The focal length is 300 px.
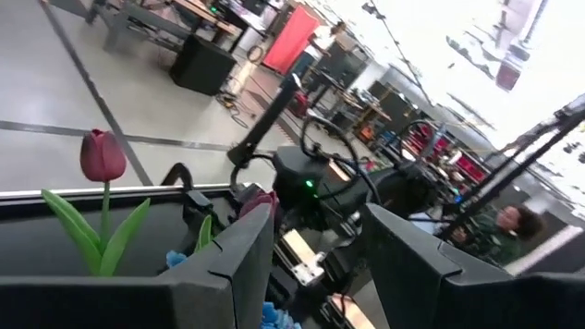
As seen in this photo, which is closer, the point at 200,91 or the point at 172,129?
the point at 172,129

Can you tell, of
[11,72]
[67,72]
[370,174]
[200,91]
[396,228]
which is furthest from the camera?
[200,91]

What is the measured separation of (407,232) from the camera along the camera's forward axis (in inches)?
3.15

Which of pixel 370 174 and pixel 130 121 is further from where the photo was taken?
pixel 130 121

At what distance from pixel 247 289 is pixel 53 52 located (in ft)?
10.848

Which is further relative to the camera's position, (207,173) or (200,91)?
(200,91)

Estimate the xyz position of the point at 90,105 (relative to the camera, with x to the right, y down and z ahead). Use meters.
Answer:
(-1.548, -0.449, 2.279)

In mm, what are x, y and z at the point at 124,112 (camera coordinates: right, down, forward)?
(-1406, -436, 2496)

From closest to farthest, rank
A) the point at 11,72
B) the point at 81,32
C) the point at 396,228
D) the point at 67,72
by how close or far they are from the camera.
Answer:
the point at 396,228 < the point at 11,72 < the point at 67,72 < the point at 81,32

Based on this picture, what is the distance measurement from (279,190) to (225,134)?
316.1 cm

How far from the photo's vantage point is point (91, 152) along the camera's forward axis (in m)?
0.262

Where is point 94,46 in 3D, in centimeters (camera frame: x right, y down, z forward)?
(-202.8, -120.8, 305.7)

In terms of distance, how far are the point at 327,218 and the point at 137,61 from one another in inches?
145.66

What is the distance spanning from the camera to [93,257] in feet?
0.930

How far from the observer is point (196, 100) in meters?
3.644

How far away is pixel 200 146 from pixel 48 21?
6.138ft

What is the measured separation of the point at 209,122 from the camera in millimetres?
3409

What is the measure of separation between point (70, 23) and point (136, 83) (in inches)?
38.66

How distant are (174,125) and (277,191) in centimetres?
273.0

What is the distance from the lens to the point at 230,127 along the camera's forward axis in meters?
3.658

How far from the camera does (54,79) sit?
7.385 ft

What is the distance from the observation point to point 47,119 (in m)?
1.895

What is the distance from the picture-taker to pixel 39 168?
1593mm
